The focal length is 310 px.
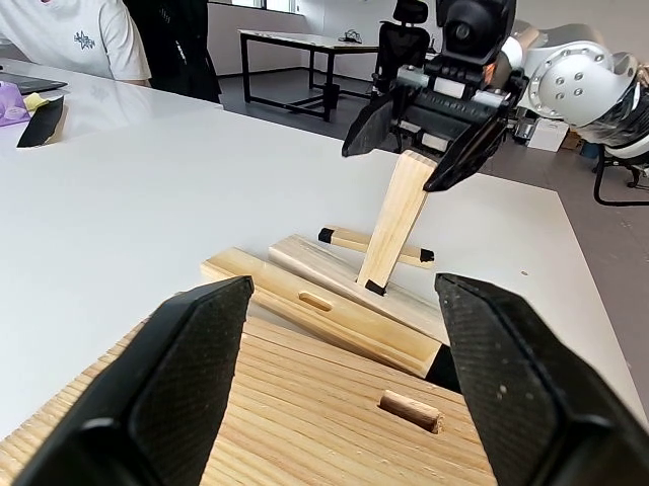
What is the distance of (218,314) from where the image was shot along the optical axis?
0.077 m

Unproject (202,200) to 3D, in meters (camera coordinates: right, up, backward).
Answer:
(-0.171, 0.080, -0.398)

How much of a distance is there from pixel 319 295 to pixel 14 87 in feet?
2.099

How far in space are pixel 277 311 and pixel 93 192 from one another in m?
0.311

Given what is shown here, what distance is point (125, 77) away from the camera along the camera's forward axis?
0.909 m

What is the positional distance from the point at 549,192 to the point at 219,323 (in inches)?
26.10

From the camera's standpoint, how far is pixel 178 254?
314mm

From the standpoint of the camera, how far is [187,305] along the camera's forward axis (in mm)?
69

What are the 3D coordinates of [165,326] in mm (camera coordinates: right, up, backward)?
(-35, -13, -63)

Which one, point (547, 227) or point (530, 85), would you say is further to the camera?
point (547, 227)

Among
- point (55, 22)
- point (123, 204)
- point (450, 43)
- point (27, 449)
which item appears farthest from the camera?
point (55, 22)

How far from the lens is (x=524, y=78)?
0.794 feet

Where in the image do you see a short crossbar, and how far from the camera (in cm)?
(395, 218), 24.1 cm

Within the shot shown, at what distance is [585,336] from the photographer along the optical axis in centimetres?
29.1

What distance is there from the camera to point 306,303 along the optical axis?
255 mm

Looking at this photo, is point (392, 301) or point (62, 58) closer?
point (392, 301)

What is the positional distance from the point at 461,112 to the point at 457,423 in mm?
207

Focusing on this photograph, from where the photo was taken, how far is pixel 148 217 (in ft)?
1.174
